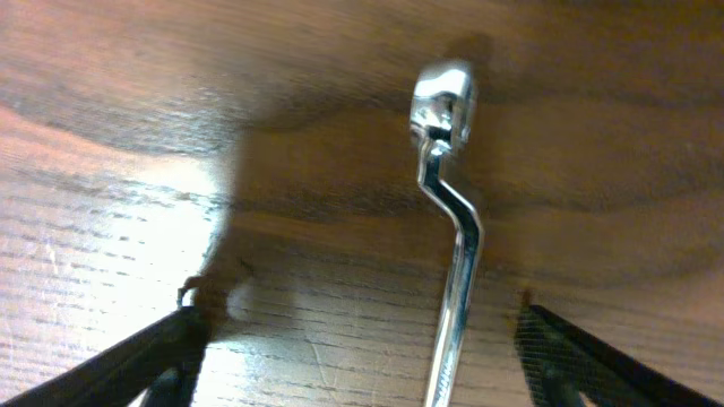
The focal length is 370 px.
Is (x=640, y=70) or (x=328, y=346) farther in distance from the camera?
(x=328, y=346)

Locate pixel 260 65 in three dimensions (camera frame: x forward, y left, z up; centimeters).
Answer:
(7.8, 2.1, 2.9)

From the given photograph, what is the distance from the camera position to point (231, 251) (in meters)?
0.091

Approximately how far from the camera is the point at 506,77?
78 millimetres

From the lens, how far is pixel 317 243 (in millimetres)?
90

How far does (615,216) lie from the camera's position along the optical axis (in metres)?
0.088

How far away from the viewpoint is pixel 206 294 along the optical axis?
0.094 m

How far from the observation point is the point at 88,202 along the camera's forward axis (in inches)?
3.42

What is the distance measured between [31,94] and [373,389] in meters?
0.111

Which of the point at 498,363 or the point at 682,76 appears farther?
the point at 498,363

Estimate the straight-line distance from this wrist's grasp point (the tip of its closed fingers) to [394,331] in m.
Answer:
0.010

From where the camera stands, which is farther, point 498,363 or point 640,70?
point 498,363

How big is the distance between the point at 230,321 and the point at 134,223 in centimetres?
3.5

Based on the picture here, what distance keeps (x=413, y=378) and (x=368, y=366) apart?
1.3cm

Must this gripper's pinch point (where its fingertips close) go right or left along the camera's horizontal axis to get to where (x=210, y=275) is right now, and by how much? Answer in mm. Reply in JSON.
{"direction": "left", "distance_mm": 37}

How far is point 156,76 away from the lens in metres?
0.078

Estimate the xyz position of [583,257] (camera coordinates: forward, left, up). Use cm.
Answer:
(9.1, -5.6, -1.4)

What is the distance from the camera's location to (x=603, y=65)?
7.7 cm

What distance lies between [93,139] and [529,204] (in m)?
0.102

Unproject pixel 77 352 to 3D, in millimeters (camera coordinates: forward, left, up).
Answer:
(100, 77, -41)

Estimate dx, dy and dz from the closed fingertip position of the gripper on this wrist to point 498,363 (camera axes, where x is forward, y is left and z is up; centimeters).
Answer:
(0.6, -3.9, -1.0)

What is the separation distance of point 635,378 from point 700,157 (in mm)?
55

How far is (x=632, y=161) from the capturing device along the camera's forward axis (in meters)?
0.084

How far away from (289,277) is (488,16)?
7.4 cm
